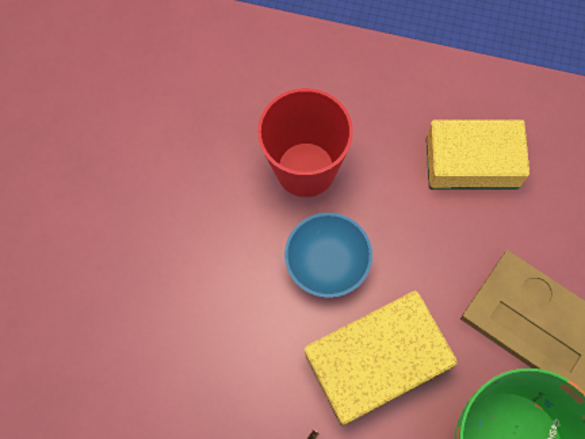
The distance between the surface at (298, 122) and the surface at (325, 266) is 5 inches.
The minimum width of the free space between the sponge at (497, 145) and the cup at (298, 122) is 3 inches.
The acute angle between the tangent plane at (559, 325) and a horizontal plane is 0°.
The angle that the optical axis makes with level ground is 71°.
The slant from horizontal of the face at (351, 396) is 0°.
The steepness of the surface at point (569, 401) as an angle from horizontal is 84°.
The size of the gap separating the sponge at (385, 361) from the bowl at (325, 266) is 1 inch.
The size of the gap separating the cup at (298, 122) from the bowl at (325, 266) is 1 inch.
